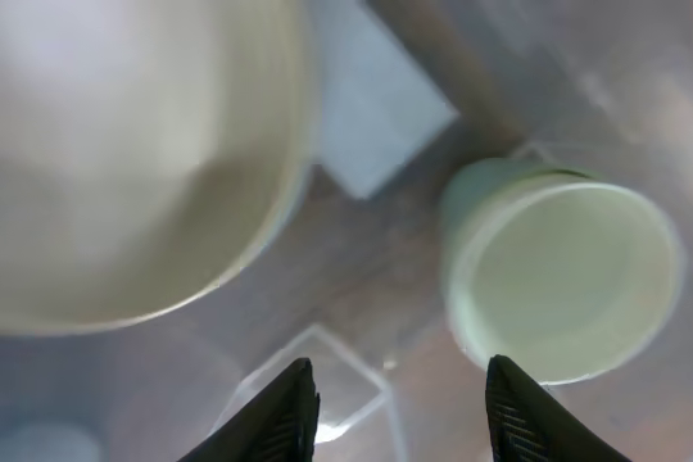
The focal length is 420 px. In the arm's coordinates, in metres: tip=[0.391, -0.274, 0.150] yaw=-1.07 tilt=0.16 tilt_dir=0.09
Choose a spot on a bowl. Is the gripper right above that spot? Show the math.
Bowl: at (122, 153)
Spot straight below the gripper: (387, 209)
Error right in the picture ≈ -0.127 m
Error up in the picture ≈ 0.034 m
Picture right, in the arm's axes = (cos(yaw), sin(yaw)) = (cos(-1.07), sin(-1.07)) = (0.480, -0.877)
Picture up, in the arm's axes = (-sin(yaw), cos(yaw)) = (0.877, 0.480)
Move = error right × picture right + error up × picture up = -0.127 × (0.480, -0.877) + 0.034 × (0.877, 0.480) = (-0.031, 0.128) m
New position = tip + move = (0.391, -0.274) + (-0.031, 0.128) = (0.360, -0.146) m
Distance to move = √((-0.031)² + 0.128²) = 0.132 m
Lined up (within 0.02 m)? 0.132 ≥ 0.02, so no
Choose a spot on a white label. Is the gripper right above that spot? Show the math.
White label: at (377, 109)
Spot straight below the gripper: (387, 209)
Error right in the picture ≈ -0.005 m
Error up in the picture ≈ 0.055 m
Picture right, in the arm's axes = (cos(yaw), sin(yaw)) = (cos(-1.07), sin(-1.07)) = (0.480, -0.877)
Picture up, in the arm's axes = (-sin(yaw), cos(yaw)) = (0.877, 0.480)
Move = error right × picture right + error up × picture up = -0.005 × (0.480, -0.877) + 0.055 × (0.877, 0.480) = (0.046, 0.031) m
New position = tip + move = (0.391, -0.274) + (0.046, 0.031) = (0.437, -0.243) m
Distance to move = √(0.046² + 0.031²) = 0.055 m
Lined up (within 0.02 m)? 0.055 ≥ 0.02, so no
